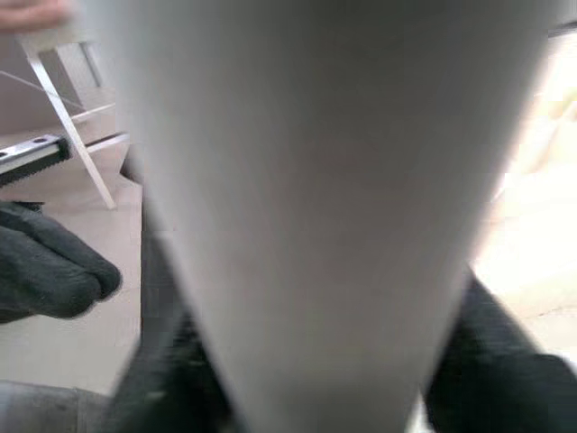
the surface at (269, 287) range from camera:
6cm.
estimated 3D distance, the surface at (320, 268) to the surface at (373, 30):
3cm.
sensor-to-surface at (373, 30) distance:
4cm.
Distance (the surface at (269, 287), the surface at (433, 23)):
4cm.
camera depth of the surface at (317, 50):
4cm.
